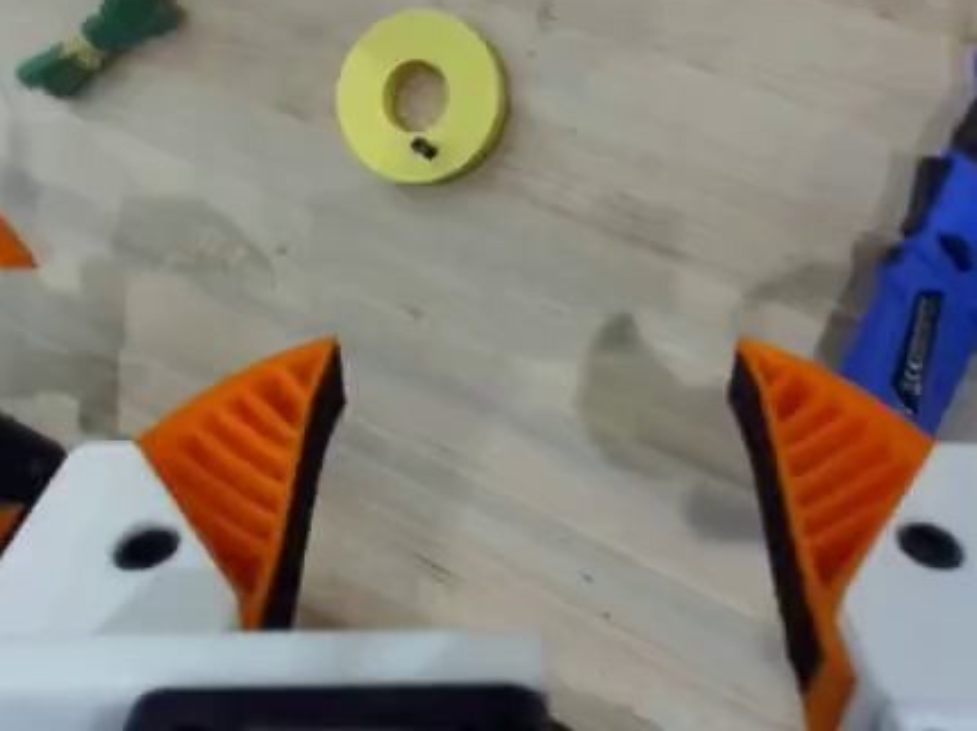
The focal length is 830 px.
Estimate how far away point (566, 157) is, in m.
0.421
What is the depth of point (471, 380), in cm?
44.1
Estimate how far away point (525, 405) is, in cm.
43.3
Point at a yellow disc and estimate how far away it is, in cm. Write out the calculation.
Location: (421, 37)
Opposite edges: (361, 38), (480, 157)
Size in pixels = √((480 − 361)² + (157 − 38)²) = 168 px
True size ≈ 9.0 cm
Depth = focal length × true size / size in pixels = 830 × 9.0 / 168 = 44.5 cm
